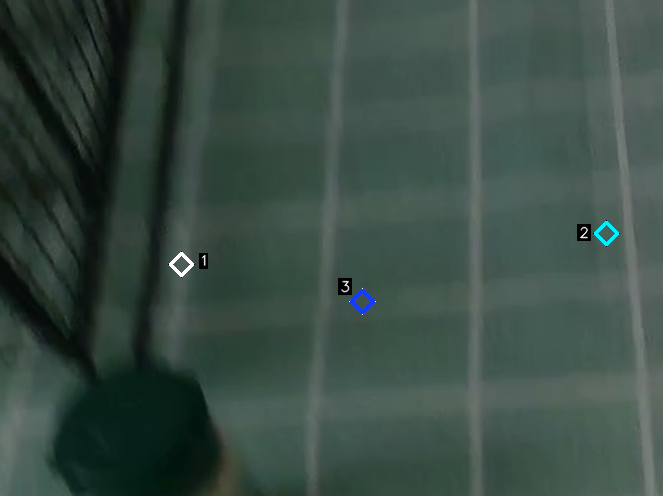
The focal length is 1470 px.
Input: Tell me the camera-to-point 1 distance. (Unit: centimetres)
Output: about 49.4cm
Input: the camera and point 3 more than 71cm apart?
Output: nope
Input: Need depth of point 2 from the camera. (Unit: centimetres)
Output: about 46.5cm
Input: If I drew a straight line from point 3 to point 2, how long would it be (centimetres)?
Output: about 8.0cm
